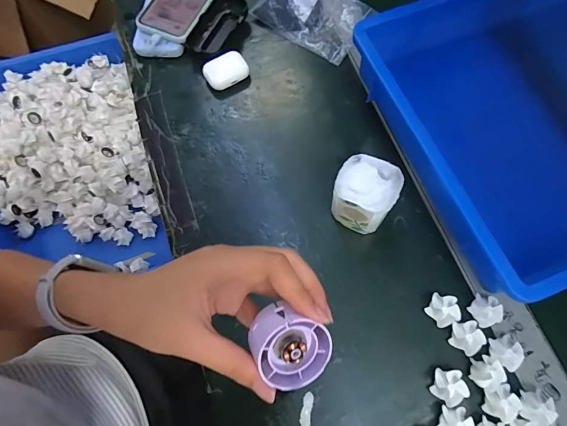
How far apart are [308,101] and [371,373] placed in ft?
1.15

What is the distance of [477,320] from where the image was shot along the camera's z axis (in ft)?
1.17

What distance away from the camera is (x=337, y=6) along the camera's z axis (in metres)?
0.53

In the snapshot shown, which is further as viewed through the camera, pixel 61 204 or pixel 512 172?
pixel 61 204

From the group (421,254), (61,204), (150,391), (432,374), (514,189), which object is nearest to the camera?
(432,374)

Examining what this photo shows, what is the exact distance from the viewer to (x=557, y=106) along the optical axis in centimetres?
59.5

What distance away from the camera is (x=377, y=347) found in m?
0.36

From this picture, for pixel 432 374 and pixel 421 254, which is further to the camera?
pixel 421 254

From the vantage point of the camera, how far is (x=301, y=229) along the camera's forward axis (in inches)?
16.53

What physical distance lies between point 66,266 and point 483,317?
389 millimetres

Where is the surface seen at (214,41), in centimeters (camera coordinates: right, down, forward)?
(-9.9, -24.9, 53.0)

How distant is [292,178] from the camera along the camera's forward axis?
442 mm

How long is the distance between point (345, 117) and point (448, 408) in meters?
0.36

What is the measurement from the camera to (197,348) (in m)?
0.22

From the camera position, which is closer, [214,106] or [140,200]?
[214,106]

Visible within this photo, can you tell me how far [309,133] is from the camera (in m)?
0.47

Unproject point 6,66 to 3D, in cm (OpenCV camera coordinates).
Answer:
(-58.0, -30.7, 79.3)

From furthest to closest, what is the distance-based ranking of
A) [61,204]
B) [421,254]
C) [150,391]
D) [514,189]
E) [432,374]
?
1. [61,204]
2. [514,189]
3. [150,391]
4. [421,254]
5. [432,374]

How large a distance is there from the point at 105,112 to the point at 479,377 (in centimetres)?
78.1

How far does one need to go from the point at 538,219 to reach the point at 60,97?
96.6 centimetres

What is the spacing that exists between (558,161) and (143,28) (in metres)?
0.73

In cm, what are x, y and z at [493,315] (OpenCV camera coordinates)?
(22.1, 10.8, 35.4)

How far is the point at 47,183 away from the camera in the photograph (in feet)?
2.28
